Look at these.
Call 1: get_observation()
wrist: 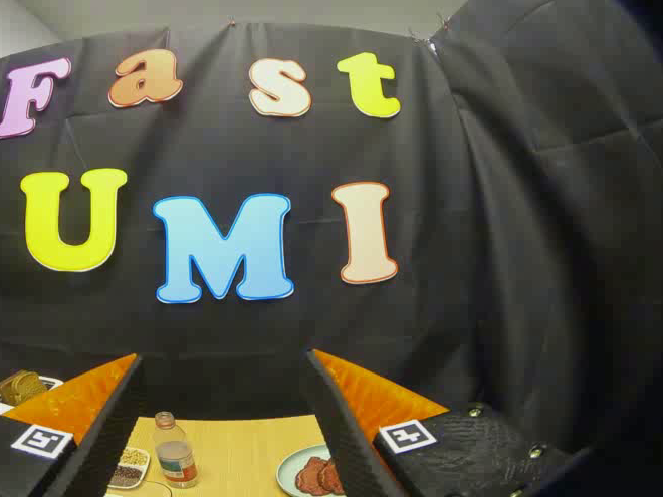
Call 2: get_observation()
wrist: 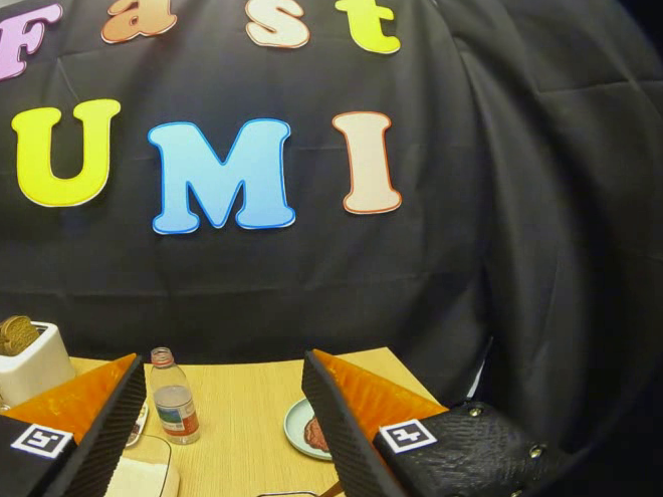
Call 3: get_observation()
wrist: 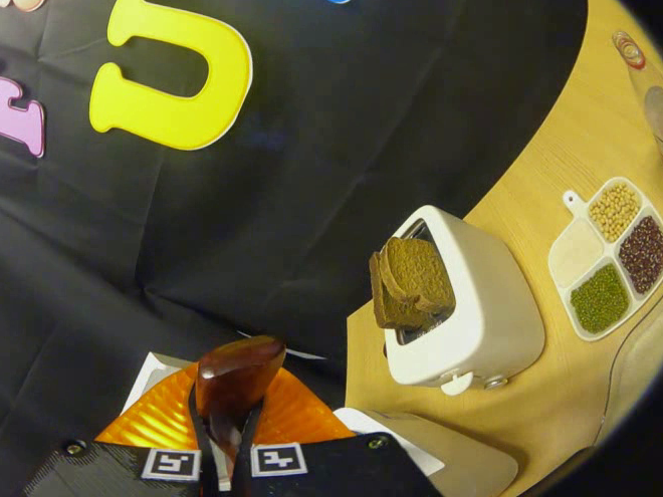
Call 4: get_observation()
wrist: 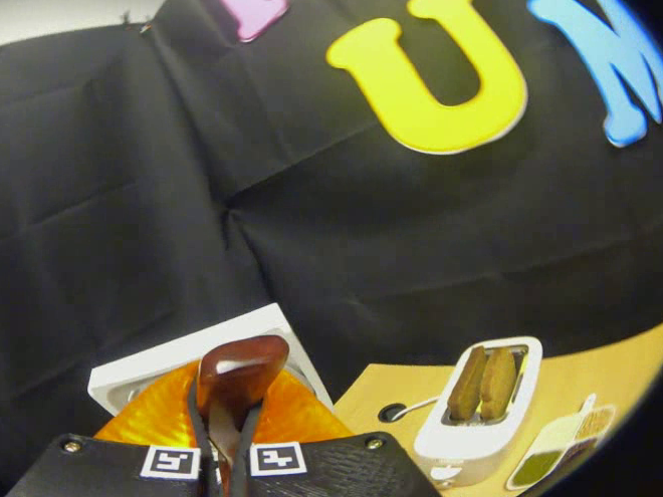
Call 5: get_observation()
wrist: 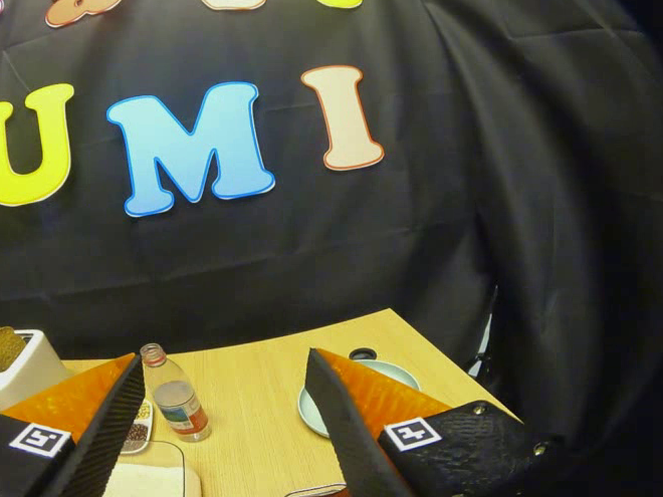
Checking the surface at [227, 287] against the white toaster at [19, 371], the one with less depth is the white toaster at [19, 371].
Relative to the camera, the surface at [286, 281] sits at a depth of 774 millimetres.
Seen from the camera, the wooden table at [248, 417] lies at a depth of 464 millimetres.
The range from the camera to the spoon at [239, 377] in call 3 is 90 millimetres.
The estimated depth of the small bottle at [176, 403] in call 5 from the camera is 351 millimetres.
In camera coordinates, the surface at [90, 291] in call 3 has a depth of 625 millimetres.
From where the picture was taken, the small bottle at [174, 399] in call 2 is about 381 millimetres away.
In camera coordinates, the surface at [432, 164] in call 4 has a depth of 525 millimetres.
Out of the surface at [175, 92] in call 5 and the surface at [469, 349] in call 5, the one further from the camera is the surface at [469, 349] in call 5.
